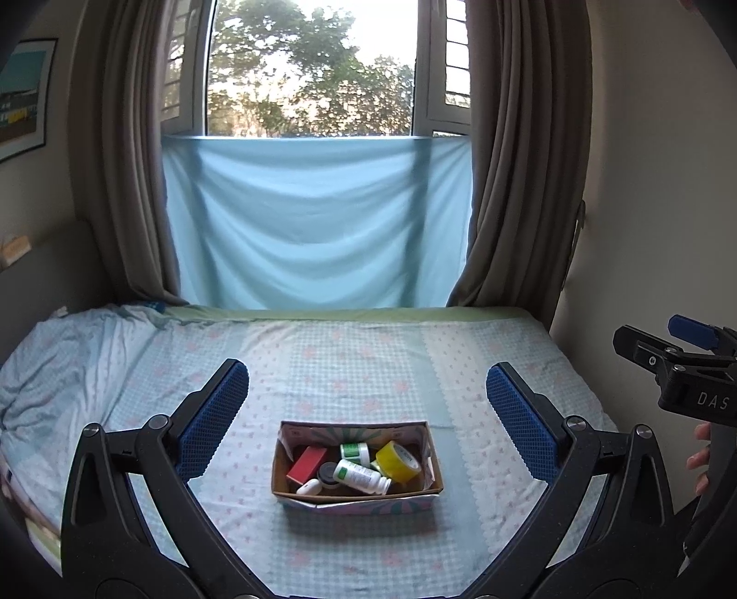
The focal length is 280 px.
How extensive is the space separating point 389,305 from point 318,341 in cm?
50.1

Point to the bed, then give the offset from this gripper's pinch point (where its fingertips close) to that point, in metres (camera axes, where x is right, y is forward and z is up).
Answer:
(369, 350), offset (0.001, 0.729, -0.178)

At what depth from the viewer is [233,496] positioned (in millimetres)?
423

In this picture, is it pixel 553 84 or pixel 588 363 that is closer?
pixel 553 84

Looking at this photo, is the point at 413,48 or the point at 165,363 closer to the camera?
the point at 165,363

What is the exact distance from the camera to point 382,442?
0.56 m

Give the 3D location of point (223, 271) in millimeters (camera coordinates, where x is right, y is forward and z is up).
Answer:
(-659, 1166, 48)

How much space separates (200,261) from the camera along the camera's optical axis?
113.9 centimetres

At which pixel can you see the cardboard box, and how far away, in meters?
(357, 498), 0.390 meters

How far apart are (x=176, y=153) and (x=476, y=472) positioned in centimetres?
146.9

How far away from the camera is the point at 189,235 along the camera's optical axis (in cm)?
107.1

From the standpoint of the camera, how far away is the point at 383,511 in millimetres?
429

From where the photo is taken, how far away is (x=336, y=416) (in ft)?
2.13

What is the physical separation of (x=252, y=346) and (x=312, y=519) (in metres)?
0.57

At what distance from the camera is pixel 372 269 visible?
3.973 ft

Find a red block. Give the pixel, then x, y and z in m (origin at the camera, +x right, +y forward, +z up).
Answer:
(307, 463), at (-0.129, 0.493, -0.379)

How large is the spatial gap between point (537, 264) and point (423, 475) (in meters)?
0.93

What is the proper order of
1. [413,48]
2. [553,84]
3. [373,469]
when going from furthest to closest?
[413,48] → [553,84] → [373,469]

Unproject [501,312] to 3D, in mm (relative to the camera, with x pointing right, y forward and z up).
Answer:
(532, 1050, -124)

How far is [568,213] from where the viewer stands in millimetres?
879
